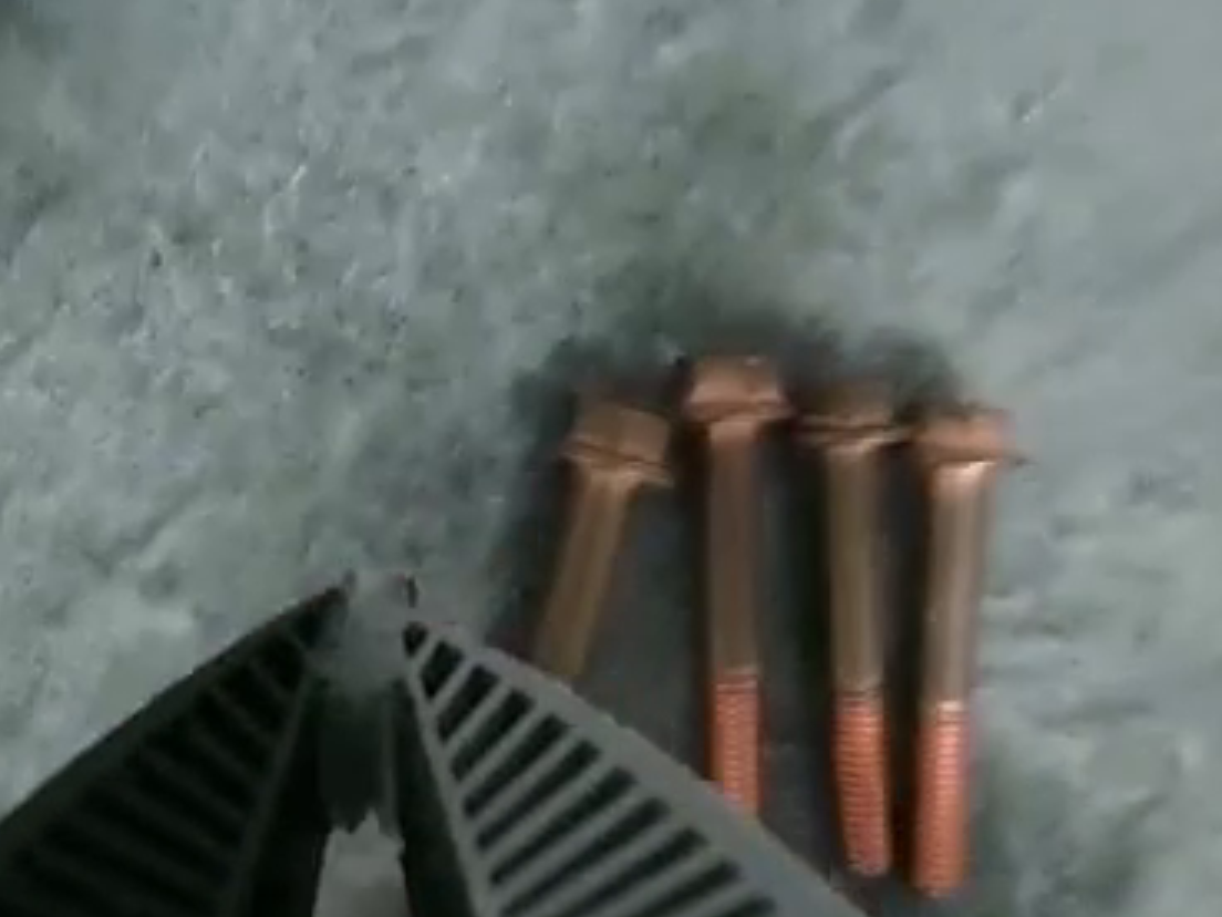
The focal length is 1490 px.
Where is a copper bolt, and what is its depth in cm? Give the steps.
Position in the image: (851, 426)
Edge pixels: (848, 387), (848, 865)
Apparent span = 865 - 387 = 478 px
True span ≈ 7.1 cm
Distance = focal length * true span / apparent span = 1490 * 7.1 / 478 = 22.1 cm
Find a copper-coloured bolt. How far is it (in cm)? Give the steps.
Position in the image: (615, 450)
Edge pixels: (586, 662), (624, 405)
Apparent span = sqrt((624 - 586)^2 + (662 - 405)^2) = 260 px
True span ≈ 3.8 cm
Distance = focal length * true span / apparent span = 1490 * 3.8 / 260 = 21.8 cm
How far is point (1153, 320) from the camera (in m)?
0.25
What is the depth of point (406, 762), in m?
0.11
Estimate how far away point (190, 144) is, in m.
0.22
